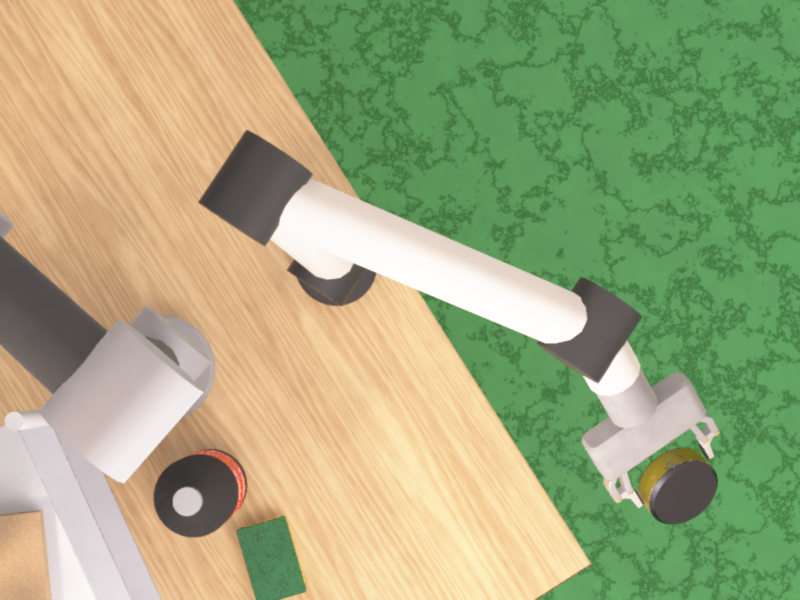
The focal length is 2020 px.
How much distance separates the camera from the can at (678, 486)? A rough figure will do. 2.2 metres
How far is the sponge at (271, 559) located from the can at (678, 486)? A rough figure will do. 0.5 metres
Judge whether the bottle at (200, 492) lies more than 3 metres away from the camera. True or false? False
